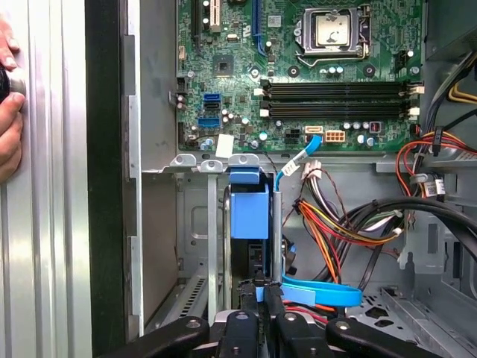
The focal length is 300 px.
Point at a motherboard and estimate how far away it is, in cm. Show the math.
Location: (276, 74)
Edge pixels: (177, 76), (420, 76)
Span in pixels = 420 - 177 = 243 px
True span ≈ 24.7 cm
Depth = focal length × true span / span in pixels = 300 × 24.7 / 243 = 30.5 cm
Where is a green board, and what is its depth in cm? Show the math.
Location: (396, 19)
Edge pixels: (178, 76), (419, 76)
Span in pixels = 419 - 178 = 241 px
True span ≈ 24.6 cm
Depth = focal length × true span / span in pixels = 300 × 24.6 / 241 = 30.6 cm
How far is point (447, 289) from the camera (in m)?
0.25
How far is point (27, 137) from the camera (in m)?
0.34
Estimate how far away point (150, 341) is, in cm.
9.9
